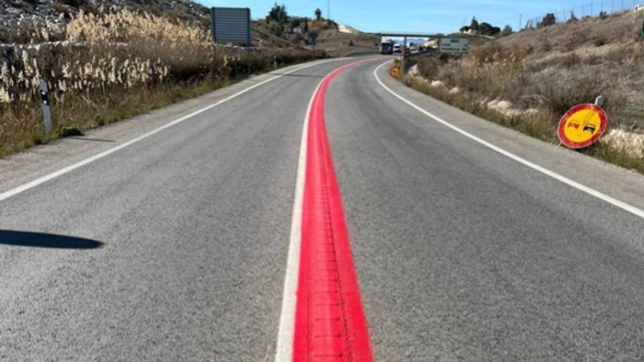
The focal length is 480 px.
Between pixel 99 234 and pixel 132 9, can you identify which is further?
pixel 132 9

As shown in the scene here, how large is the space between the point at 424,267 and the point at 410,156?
4542 mm

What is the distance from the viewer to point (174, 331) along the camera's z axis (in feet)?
8.88

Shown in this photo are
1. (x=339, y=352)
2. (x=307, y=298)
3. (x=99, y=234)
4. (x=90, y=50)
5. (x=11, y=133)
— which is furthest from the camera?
(x=90, y=50)

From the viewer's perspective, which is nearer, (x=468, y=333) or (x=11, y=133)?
(x=468, y=333)

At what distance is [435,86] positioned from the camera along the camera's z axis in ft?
86.5

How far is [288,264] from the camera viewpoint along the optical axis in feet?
12.0

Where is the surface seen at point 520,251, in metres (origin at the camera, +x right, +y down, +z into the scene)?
(1.64, 0.58, 3.98)

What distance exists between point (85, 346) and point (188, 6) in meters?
59.9

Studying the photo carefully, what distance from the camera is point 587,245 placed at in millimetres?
4141

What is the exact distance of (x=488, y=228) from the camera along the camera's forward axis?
453cm

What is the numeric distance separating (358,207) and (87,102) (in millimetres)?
9506

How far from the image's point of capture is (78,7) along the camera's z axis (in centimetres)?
2823

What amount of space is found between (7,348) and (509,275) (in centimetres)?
316

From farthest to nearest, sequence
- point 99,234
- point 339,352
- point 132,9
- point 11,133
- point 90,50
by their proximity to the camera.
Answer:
1. point 132,9
2. point 90,50
3. point 11,133
4. point 99,234
5. point 339,352

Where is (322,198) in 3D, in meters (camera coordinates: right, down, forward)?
(0.00, 0.20, 5.43)

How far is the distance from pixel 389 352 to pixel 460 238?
194cm

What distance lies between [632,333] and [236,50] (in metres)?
42.6

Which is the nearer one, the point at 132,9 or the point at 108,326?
the point at 108,326

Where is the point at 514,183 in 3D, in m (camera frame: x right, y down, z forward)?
(2.51, 0.03, 6.30)

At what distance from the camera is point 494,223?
466 centimetres

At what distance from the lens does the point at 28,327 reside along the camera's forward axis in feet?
8.95

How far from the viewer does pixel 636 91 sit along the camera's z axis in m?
15.7
